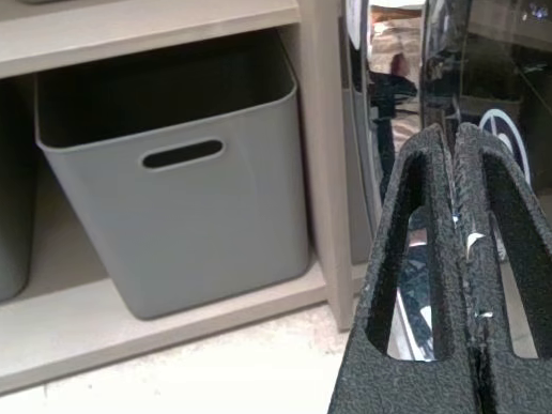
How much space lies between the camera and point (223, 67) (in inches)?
37.89

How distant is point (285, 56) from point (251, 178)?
140 mm

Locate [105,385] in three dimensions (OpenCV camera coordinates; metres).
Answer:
(-0.207, 0.221, 0.912)

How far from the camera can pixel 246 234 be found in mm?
843

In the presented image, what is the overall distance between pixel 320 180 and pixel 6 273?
1.428ft

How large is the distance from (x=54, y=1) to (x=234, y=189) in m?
0.262

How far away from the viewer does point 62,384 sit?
92.0cm

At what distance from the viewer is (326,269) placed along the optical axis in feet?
2.874

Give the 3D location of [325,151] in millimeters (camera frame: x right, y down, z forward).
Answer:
(51, -57, 696)

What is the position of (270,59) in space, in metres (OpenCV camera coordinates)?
(-0.005, -0.177, 0.821)

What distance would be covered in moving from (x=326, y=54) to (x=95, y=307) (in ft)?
1.666

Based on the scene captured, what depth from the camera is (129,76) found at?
3.194 ft

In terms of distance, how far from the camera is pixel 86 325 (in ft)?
3.055

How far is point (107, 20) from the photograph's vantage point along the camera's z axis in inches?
25.35

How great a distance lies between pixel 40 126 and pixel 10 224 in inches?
10.29

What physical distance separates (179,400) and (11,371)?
8.02 inches

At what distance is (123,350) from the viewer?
3.006ft

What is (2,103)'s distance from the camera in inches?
38.99
